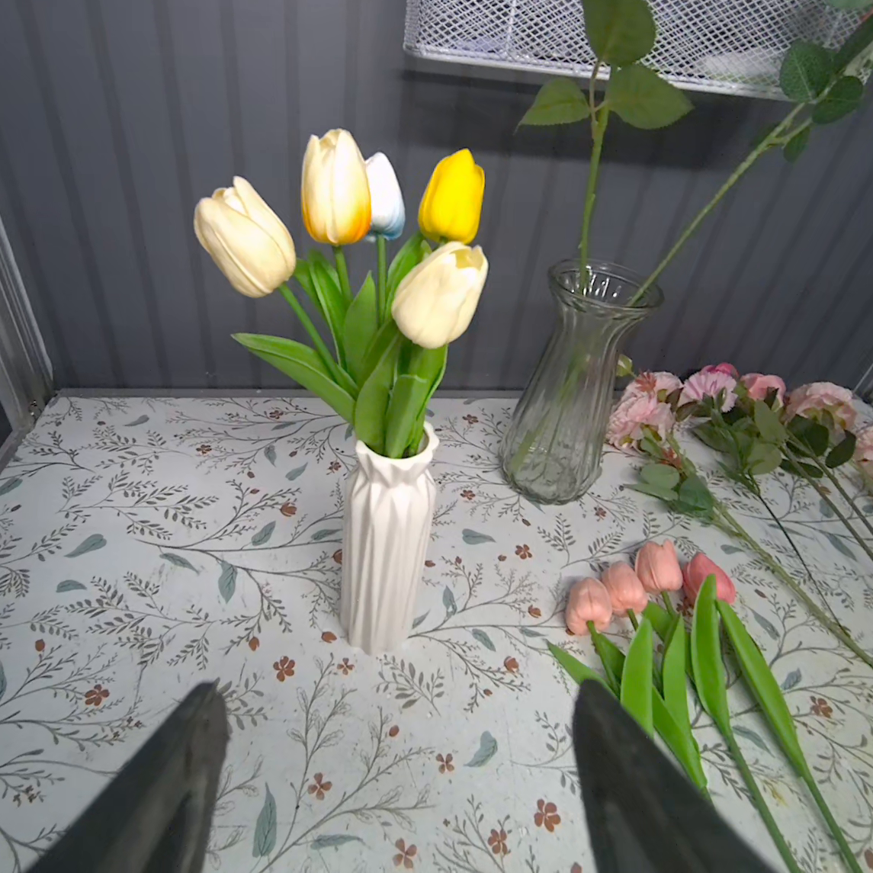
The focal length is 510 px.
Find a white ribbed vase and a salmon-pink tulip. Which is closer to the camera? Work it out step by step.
White ribbed vase: pixel (391, 486), depth: about 30.5 cm
Salmon-pink tulip: pixel (589, 604), depth: about 40.9 cm
Compare the depths: 30.5 < 40.9
Closer to the camera: white ribbed vase
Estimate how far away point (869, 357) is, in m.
0.766
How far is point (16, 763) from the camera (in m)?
0.319
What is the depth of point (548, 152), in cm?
54.8
